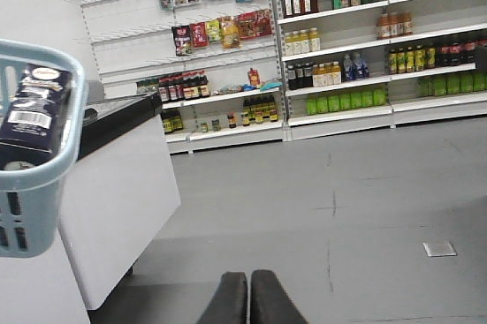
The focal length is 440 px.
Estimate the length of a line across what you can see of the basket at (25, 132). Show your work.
True size: about 23.2 cm
Edges: (25, 44), (25, 257)
Size in pixels = 257 - 44 = 213 px
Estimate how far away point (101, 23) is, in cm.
421.0
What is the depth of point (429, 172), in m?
2.706
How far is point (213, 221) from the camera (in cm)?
256.9
